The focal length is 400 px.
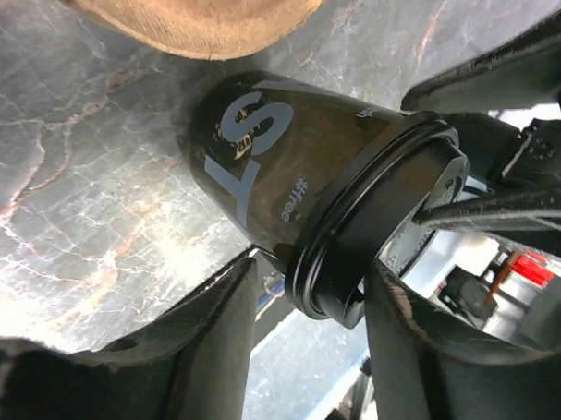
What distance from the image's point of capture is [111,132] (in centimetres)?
16.1

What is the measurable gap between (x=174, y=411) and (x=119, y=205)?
0.438ft

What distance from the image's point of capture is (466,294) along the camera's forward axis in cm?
371.8

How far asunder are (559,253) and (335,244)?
105 mm

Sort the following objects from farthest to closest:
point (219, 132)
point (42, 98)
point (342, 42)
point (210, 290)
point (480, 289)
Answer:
point (480, 289), point (342, 42), point (219, 132), point (42, 98), point (210, 290)

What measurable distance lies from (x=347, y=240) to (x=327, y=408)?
0.66 m

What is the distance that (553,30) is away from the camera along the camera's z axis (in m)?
0.13

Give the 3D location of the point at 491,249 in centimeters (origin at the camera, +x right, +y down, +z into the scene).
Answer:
(41.5, 7.8, 75.3)

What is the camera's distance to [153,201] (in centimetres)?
19.3

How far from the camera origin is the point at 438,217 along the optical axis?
140 mm

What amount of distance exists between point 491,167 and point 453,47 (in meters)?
0.11

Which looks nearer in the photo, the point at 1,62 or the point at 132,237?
the point at 1,62

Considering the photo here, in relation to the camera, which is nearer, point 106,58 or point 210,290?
point 210,290

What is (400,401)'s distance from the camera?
0.276ft

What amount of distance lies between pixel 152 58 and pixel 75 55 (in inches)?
1.09

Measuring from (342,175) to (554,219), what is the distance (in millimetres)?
83

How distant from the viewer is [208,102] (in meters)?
0.18

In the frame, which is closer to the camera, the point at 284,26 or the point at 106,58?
the point at 284,26

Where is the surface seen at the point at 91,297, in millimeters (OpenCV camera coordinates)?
(-89, 42, 196)

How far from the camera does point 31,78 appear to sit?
13.3 cm

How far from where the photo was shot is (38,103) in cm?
13.8

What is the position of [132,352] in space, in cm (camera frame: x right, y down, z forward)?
(-2.4, 2.4, 6.8)

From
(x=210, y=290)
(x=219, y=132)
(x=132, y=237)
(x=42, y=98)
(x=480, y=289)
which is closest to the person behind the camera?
(x=210, y=290)
